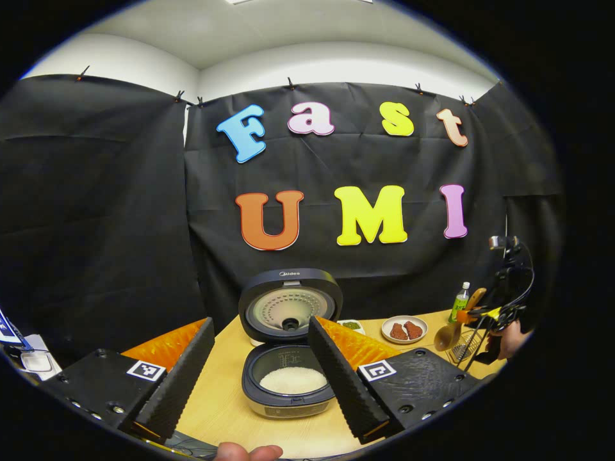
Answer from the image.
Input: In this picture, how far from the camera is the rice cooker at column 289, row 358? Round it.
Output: 17 inches
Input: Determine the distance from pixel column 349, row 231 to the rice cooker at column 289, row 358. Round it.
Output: 25 inches
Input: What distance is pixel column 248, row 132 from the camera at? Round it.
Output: 34 inches
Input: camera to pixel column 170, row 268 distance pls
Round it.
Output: 30 inches
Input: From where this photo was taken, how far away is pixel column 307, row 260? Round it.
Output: 35 inches
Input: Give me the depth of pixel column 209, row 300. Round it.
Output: 37 inches
